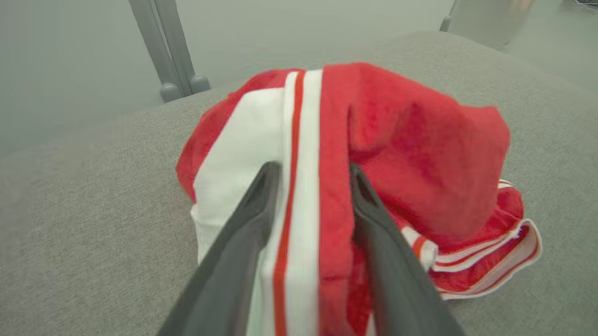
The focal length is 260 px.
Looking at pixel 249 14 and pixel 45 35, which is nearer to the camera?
pixel 45 35

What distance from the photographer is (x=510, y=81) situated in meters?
0.424

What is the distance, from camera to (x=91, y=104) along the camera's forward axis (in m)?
0.516

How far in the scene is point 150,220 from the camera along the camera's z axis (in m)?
0.202

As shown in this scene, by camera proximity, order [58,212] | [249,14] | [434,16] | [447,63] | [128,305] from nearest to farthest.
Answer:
[128,305] < [58,212] < [447,63] < [249,14] < [434,16]

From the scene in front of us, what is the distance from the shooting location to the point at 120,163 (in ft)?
0.797

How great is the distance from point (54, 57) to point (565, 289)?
743 mm

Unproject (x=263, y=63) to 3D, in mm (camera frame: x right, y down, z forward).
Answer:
(-90, -269, 655)

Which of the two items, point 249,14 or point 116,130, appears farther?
point 249,14

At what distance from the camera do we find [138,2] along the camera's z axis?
17.68 inches

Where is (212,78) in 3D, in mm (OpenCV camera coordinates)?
(-207, -216, 616)

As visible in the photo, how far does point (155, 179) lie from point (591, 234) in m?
0.404

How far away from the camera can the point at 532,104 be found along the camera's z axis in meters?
0.375

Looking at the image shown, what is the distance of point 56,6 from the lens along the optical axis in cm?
39.4

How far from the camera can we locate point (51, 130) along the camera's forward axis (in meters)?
0.505

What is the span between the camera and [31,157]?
247 mm

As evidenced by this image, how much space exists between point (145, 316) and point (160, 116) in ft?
0.713

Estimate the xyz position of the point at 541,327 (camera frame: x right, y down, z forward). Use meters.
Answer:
(0.170, 0.113, 0.174)

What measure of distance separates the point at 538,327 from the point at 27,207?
1.301 ft

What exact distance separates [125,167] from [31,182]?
0.081m

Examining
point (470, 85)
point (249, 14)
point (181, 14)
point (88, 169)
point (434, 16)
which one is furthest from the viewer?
point (434, 16)

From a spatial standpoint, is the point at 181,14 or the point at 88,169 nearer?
the point at 88,169

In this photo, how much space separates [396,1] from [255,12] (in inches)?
17.84
